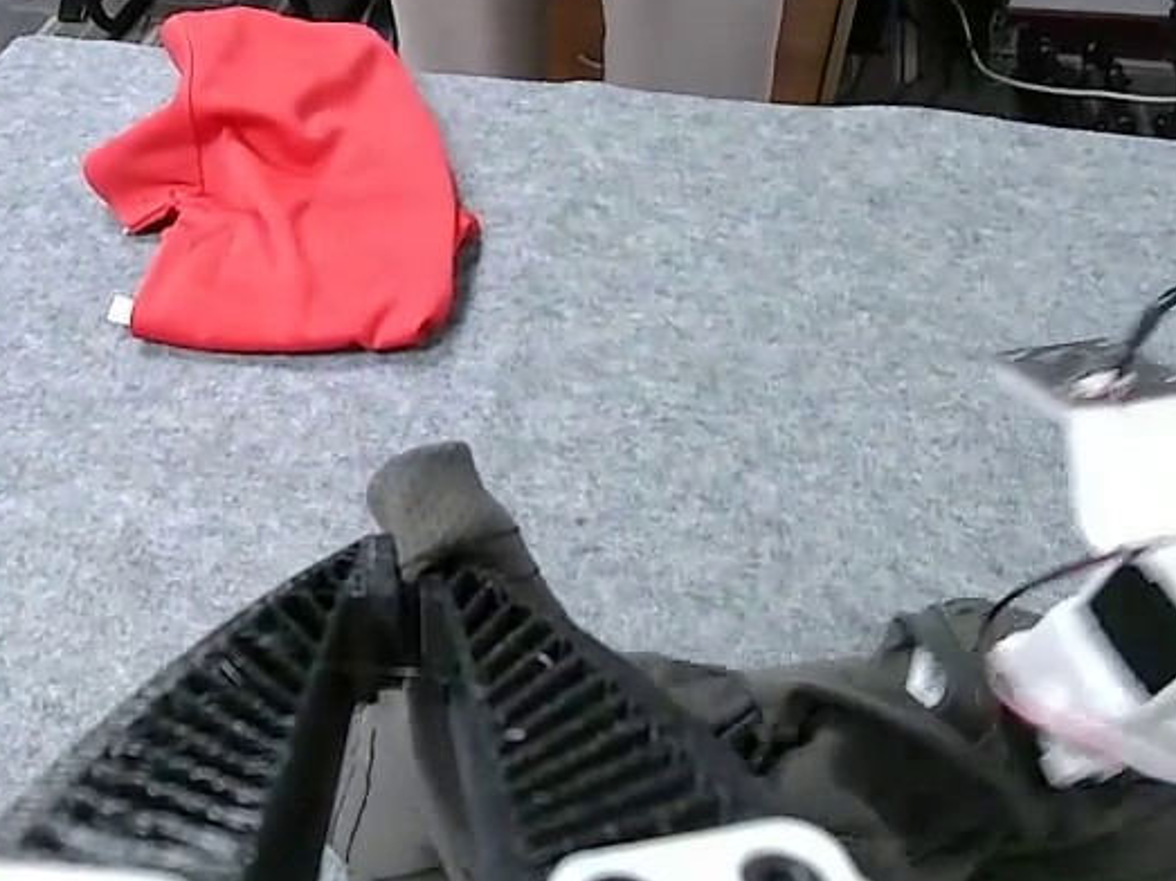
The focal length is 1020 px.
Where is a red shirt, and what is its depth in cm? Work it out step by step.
Location: (286, 176)
Endpoints: (86, 180), (455, 180)
Span in pixels = 455 − 86 = 369 px
Physical span ≈ 22.7 cm
Distance = focal length × physical span / span in pixels = 1020 × 22.7 / 369 = 62.7 cm
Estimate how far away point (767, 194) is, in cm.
55.1
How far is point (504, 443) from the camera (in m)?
0.477
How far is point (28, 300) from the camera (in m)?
0.581
